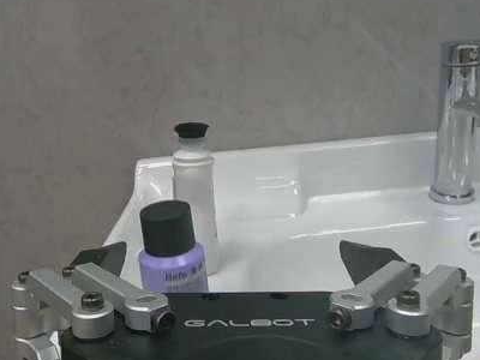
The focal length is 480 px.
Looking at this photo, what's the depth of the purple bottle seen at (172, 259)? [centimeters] Roughly 29.9 cm
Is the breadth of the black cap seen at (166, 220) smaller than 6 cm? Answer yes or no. Yes
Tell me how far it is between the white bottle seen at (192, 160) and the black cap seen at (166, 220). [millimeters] Roughly 144 mm
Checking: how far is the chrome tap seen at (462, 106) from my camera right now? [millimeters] Roughly 526 mm
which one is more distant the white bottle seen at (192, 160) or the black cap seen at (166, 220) The white bottle
